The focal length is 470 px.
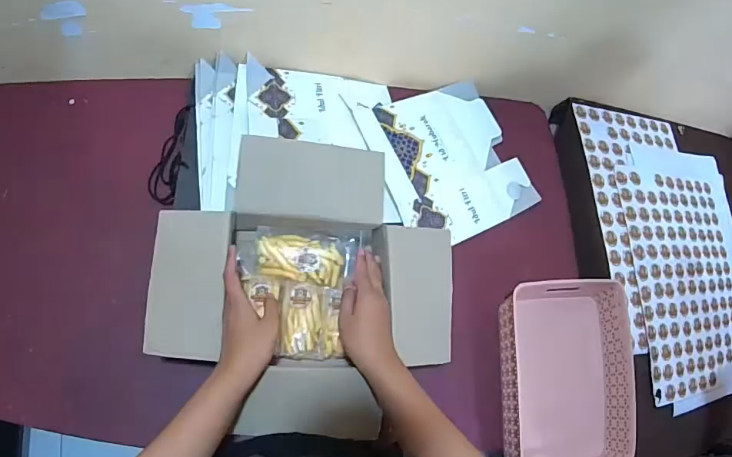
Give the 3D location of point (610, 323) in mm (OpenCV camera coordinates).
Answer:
(433, 169, 740)

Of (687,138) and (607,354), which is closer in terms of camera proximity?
(607,354)

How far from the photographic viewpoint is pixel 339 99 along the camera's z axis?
80.9 centimetres

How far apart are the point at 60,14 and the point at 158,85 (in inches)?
10.23

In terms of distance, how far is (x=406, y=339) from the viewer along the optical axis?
1.985 ft

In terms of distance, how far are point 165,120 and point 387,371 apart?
0.632 metres

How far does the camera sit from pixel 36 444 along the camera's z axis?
43.13 inches

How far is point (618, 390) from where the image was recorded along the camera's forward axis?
0.691 meters

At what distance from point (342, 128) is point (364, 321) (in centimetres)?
35.5

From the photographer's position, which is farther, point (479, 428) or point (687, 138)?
point (687, 138)

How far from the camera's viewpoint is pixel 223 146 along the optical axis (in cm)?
72.2

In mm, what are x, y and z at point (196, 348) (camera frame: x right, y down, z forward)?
(-198, 145, 521)

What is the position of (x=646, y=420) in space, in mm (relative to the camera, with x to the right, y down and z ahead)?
(496, 335, 666)

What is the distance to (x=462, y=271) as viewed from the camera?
30.87 inches

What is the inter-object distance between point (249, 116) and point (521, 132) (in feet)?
1.686

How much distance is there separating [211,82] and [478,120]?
0.491 metres

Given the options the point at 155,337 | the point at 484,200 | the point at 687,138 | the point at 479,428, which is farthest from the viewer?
the point at 687,138

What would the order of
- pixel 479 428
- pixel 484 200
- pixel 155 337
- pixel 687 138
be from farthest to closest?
pixel 687 138
pixel 484 200
pixel 479 428
pixel 155 337

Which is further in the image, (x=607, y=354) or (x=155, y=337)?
(x=607, y=354)

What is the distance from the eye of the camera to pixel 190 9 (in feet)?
2.133

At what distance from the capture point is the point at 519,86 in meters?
0.867

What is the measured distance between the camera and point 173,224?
572mm

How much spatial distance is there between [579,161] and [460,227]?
0.293 meters
